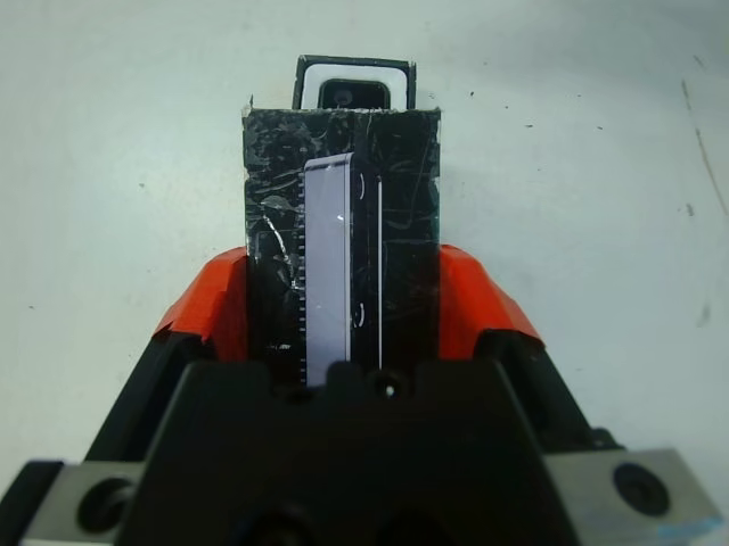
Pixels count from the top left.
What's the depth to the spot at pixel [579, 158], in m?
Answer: 0.179
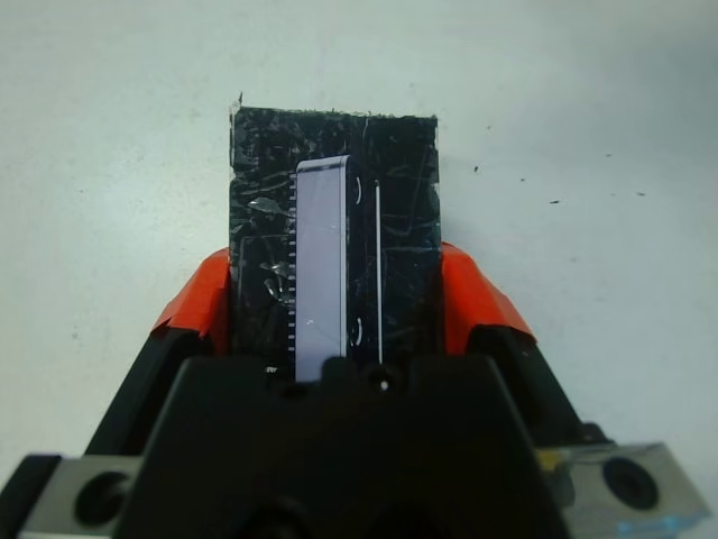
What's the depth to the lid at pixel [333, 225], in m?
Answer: 0.101
